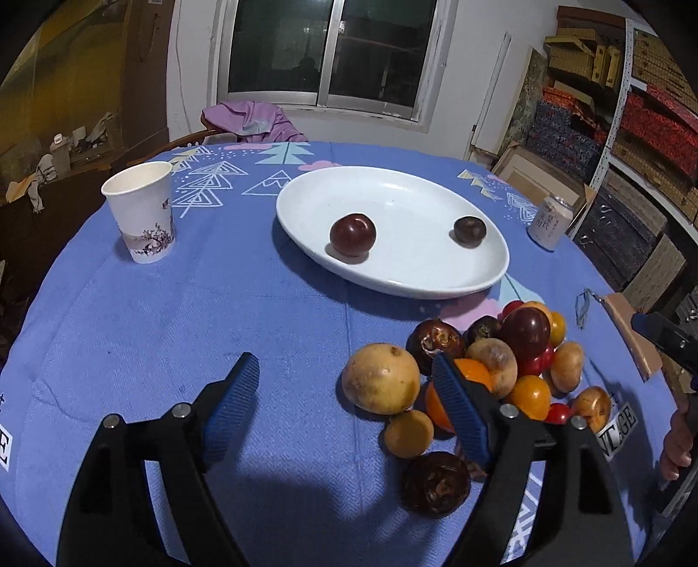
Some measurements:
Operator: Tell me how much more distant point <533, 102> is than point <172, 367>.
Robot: 35.4 inches.
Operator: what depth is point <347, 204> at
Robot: 12.7 inches.
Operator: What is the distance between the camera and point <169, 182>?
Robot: 7.4 inches.
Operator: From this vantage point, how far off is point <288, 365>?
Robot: 6.6 inches.
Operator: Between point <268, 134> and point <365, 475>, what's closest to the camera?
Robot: Point <365, 475>.
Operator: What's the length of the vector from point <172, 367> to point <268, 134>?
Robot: 38.8 inches.
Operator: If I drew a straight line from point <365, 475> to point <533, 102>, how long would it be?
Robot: 76.0 inches.
